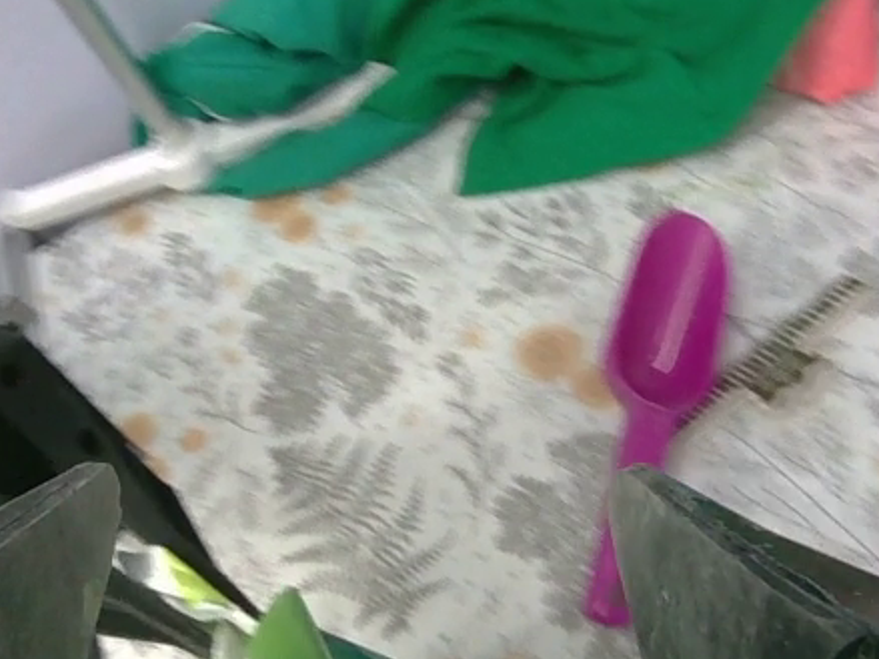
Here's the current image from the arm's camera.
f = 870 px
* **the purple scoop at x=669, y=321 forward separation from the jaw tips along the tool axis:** 0.247 m
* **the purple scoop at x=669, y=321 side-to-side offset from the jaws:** right: 0.166 m
